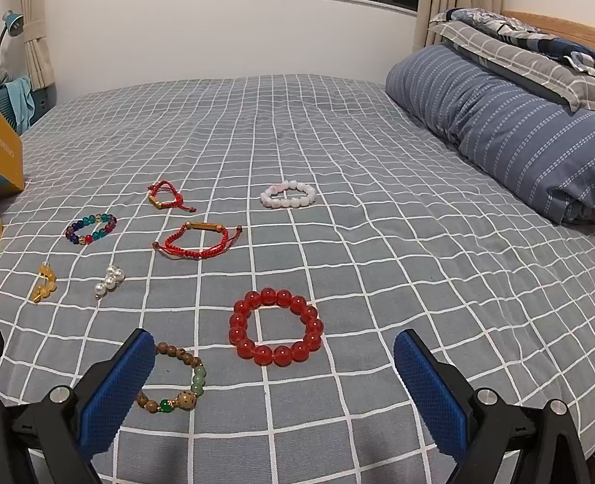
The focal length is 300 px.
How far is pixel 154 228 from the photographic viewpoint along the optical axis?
0.310 meters

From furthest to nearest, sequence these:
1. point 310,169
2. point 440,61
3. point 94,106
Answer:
point 94,106 → point 440,61 → point 310,169

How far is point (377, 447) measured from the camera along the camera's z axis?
0.476 ft

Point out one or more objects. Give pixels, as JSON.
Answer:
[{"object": "red bead bracelet", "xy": [276, 327]}]

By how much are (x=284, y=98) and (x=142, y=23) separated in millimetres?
726

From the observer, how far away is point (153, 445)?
130mm

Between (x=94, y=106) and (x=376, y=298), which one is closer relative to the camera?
(x=376, y=298)

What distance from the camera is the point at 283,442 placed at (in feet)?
0.476

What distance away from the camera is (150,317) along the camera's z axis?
21.6cm

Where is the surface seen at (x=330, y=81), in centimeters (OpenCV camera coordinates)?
(13.8, -62.2, 102.9)

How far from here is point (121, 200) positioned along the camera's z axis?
1.194 feet

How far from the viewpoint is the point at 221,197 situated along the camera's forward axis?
1.244 feet

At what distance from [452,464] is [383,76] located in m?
1.337

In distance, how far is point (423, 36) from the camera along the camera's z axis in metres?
0.921

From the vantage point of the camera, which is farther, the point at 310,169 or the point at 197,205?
the point at 310,169

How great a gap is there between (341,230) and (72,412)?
306mm

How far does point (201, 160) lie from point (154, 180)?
4.12 inches

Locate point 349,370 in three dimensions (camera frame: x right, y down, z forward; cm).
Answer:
(3.8, 9.1, 19.4)
